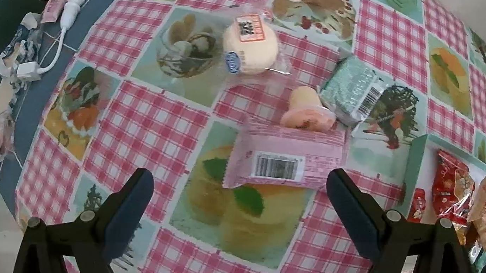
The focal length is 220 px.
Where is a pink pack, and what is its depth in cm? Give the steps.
Location: (267, 154)
Endpoints: (285, 184), (287, 127)
Span in pixels = sqrt((287 - 285)^2 + (184 - 127)^2) = 57 px
Actual span: about 4.6 cm
Depth = focal length * actual span / span in pixels = 220 * 4.6 / 57 = 17.8 cm
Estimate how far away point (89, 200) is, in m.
0.191
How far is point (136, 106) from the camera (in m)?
0.225
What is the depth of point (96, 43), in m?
0.266
